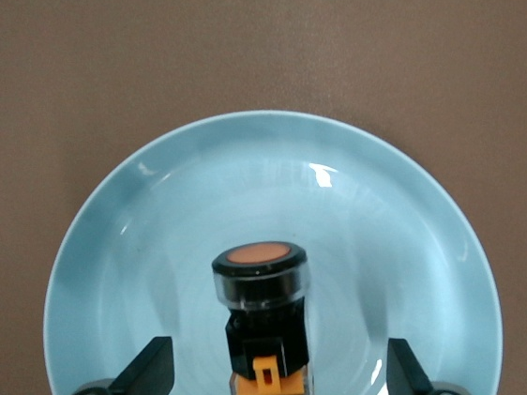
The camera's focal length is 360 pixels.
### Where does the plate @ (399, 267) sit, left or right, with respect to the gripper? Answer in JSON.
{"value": "right"}

